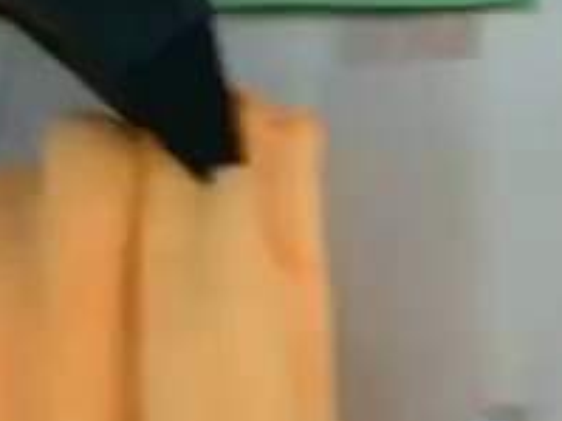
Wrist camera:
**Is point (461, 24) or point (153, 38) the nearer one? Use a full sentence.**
Of point (461, 24) and point (153, 38), the one in front from the camera's view is point (153, 38).

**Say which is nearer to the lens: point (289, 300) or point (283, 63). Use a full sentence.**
Out of point (289, 300) and point (283, 63), closest to the camera is point (289, 300).

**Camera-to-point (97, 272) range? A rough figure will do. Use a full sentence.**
The camera sees point (97, 272) at a depth of 22 cm.

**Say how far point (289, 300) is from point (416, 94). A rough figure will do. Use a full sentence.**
The direct distance between point (289, 300) and point (416, 94) works out to 7 cm.

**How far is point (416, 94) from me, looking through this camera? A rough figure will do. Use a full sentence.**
In camera coordinates, point (416, 94) has a depth of 24 cm.

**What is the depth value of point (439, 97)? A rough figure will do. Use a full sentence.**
The estimated depth of point (439, 97) from the camera is 24 cm.

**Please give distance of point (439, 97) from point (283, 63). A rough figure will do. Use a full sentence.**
Point (439, 97) and point (283, 63) sit about 4 cm from each other.

